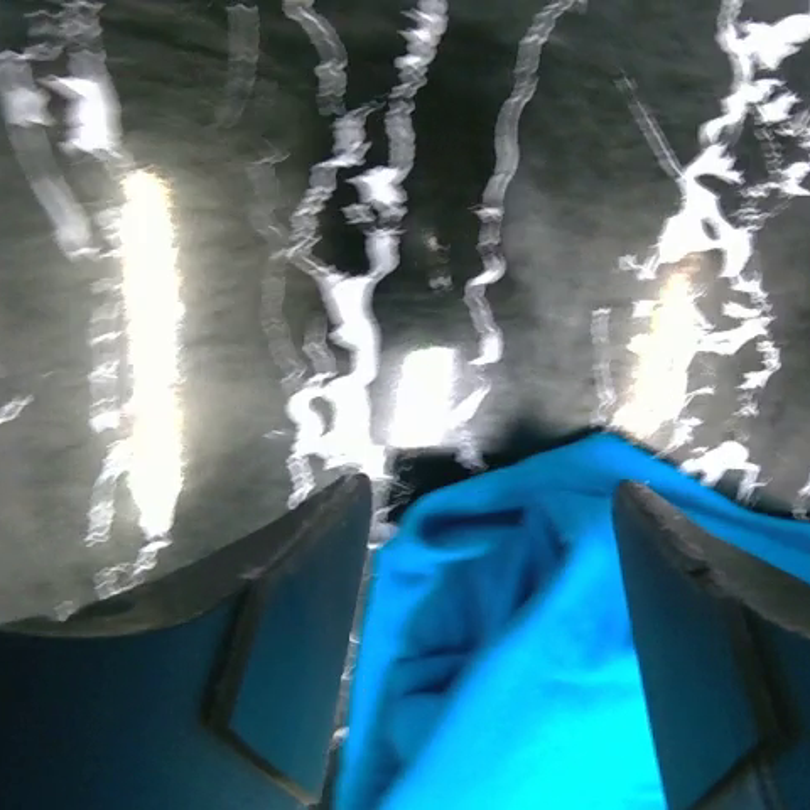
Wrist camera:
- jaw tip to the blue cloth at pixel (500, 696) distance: 8.3 cm
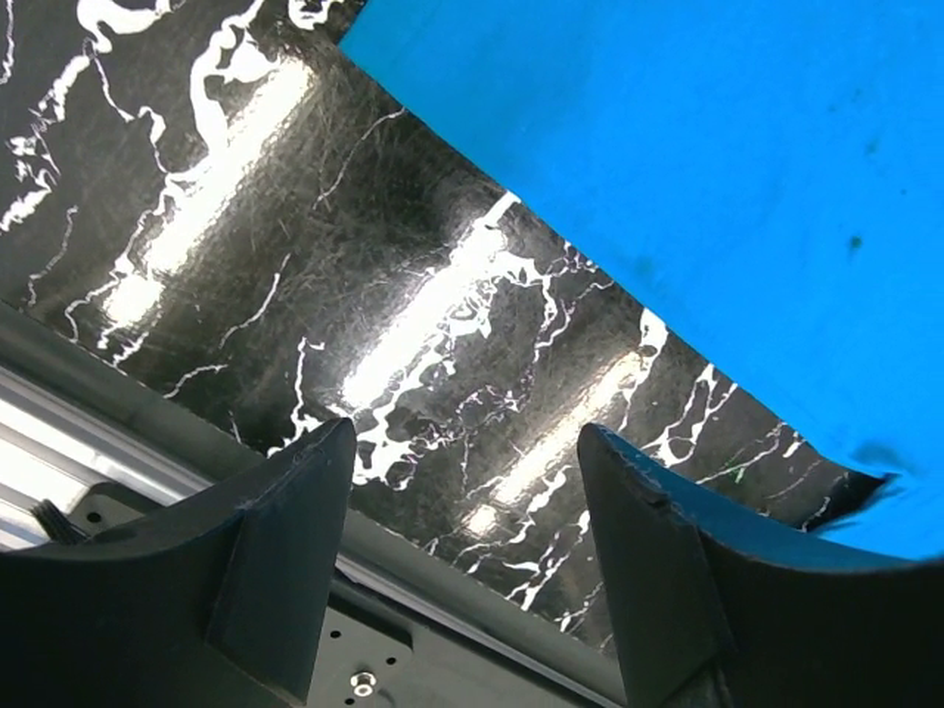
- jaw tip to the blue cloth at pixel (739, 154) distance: 20.3 cm
